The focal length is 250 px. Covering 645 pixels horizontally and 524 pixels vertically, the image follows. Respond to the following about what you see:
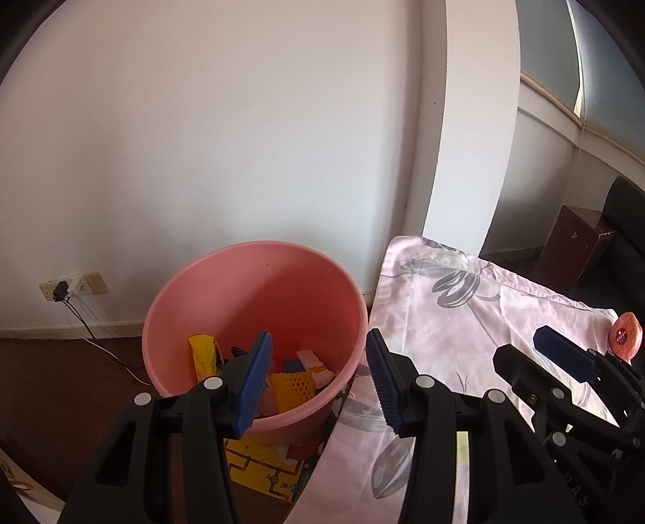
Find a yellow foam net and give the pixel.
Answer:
(291,388)

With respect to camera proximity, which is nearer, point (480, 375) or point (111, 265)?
point (480, 375)

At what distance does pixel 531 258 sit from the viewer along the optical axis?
113.7 cm

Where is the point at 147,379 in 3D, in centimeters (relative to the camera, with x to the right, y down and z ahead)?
(-59.3, 36.0, 64.0)

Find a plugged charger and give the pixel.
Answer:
[62,290]

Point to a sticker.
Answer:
(625, 337)

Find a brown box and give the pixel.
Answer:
(573, 246)

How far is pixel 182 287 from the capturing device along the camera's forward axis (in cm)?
26.4

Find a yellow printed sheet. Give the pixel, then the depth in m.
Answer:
(262, 464), 0.290 m

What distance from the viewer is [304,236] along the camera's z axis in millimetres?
683

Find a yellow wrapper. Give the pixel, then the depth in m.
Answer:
(206, 355), 0.272 m

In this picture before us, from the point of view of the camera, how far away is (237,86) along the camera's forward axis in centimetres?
39.6

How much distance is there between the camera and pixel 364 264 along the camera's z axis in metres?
0.793

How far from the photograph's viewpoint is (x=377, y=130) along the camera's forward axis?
1.723ft

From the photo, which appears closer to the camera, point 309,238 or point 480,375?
point 480,375

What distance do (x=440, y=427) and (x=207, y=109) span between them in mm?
608

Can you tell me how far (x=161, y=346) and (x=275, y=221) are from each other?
0.476m

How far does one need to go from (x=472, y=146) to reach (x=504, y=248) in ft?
3.044

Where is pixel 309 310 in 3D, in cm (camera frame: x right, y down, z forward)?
(-1.5, 4.9, 32.6)

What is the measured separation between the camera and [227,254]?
297 mm

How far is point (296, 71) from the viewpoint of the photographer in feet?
1.317

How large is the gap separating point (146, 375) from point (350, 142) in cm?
95.3

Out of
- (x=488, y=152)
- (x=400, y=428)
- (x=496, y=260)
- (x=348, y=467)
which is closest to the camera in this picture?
(x=400, y=428)
